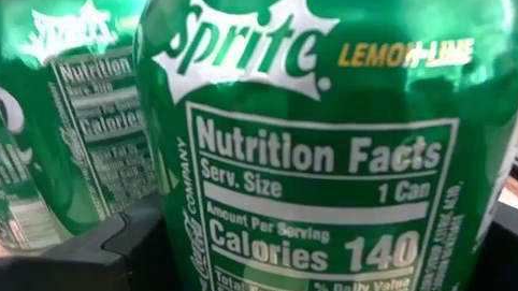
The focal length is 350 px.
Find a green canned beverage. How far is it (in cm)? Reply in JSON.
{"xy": [337, 52], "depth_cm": 4.3}
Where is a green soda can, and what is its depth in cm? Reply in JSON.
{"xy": [58, 19], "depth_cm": 11.7}
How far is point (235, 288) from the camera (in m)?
0.060
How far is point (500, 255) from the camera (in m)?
0.066
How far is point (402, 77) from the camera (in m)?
0.044
